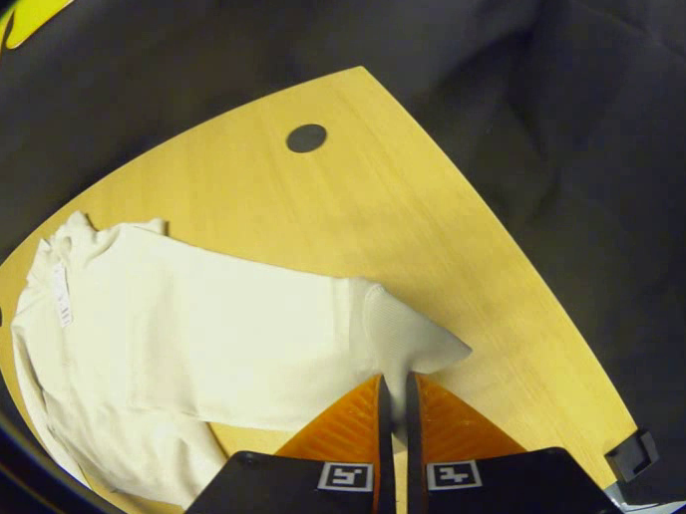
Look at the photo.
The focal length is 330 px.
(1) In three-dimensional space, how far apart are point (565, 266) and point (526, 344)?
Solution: About 49.9 centimeters.
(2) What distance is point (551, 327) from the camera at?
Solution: About 24.7 centimeters.
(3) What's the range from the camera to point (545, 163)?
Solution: About 53.8 centimeters.
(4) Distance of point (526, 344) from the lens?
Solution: About 24.6 centimeters.
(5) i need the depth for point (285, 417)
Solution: About 25.8 centimeters.
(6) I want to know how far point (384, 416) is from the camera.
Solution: About 11.1 centimeters.
